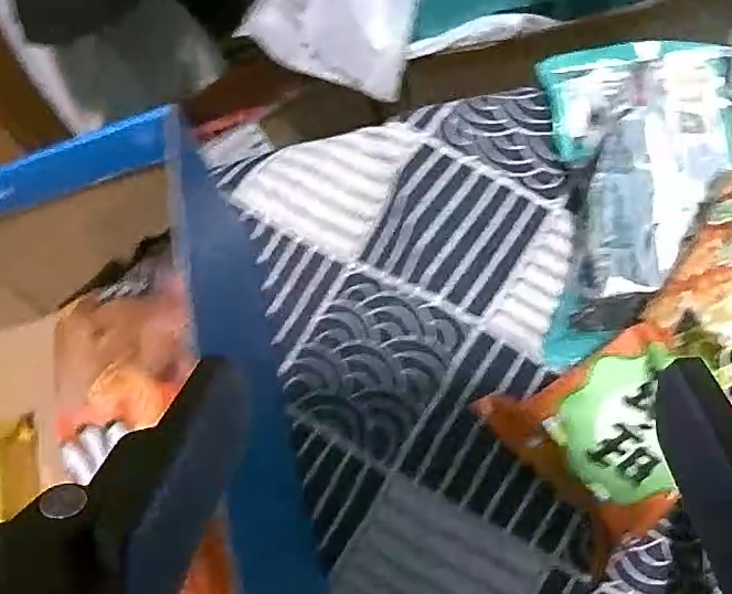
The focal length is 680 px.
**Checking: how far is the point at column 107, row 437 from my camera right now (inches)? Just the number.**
9

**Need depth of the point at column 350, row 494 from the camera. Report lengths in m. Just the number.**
0.27

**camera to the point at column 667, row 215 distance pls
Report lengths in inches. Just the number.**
10

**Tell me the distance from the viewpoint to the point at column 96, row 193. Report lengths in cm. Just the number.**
26

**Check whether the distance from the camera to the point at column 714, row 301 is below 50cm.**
yes

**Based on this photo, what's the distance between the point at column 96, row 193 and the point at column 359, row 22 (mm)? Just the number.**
238

